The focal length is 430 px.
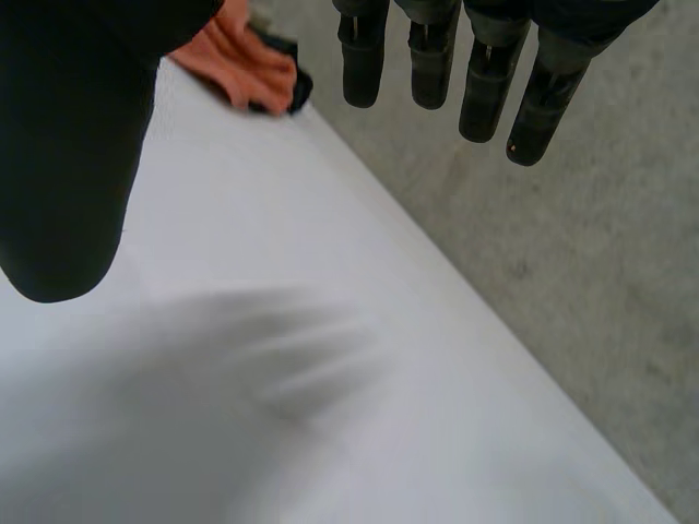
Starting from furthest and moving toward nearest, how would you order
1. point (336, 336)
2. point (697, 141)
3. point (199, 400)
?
1. point (697, 141)
2. point (336, 336)
3. point (199, 400)

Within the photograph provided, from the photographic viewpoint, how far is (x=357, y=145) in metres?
0.78

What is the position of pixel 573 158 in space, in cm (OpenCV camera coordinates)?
(31.9, -13.9, 59.7)

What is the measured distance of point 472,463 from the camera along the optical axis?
296mm

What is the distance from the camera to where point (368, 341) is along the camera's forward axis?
0.32 metres

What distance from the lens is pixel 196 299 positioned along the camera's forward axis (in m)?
0.23

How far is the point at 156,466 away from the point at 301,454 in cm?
7.0

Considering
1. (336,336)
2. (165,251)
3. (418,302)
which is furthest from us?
(418,302)

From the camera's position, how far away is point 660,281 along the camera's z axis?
0.55 metres

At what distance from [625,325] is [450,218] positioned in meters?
0.28

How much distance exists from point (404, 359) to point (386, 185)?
459 mm

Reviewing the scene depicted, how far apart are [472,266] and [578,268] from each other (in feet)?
0.48

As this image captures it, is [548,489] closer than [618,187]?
Yes

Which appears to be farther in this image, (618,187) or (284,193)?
(618,187)

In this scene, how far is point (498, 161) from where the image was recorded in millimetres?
650

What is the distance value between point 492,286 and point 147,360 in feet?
1.85

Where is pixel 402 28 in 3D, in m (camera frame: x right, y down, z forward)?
(0.097, -0.392, 0.730)

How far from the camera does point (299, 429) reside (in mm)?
212

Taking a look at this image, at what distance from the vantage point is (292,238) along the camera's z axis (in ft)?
1.16

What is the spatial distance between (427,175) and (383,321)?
41.1cm

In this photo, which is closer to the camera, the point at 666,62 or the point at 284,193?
the point at 284,193

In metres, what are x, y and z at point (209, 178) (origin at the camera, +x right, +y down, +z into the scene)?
(-0.105, -0.061, 0.330)

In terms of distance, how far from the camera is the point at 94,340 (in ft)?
0.56
